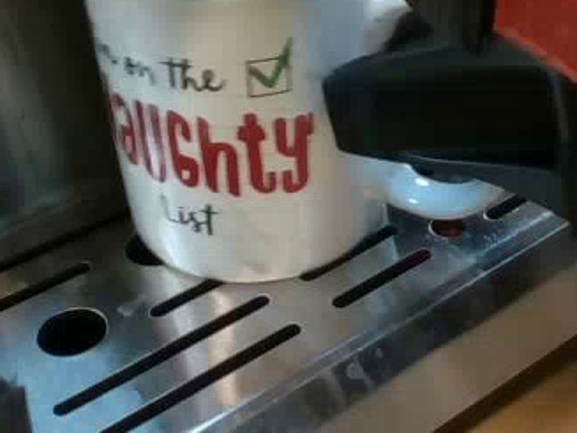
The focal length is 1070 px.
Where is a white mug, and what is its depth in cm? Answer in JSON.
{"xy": [226, 15], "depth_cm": 25.9}
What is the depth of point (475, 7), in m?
0.175
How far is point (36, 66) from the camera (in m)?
0.321
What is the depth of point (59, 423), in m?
0.278
